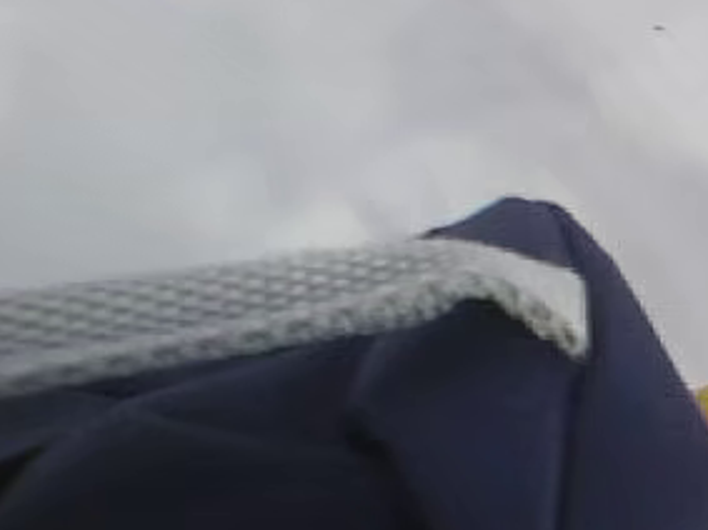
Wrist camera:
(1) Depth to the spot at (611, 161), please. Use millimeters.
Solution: 561 mm
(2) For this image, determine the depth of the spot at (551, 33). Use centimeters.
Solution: 59.7 cm
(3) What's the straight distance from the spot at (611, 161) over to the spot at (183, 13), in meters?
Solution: 0.198 m
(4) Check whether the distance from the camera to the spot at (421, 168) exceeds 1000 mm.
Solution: no
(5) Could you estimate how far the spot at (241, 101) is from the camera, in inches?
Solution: 19.3 in
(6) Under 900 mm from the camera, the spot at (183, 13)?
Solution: yes
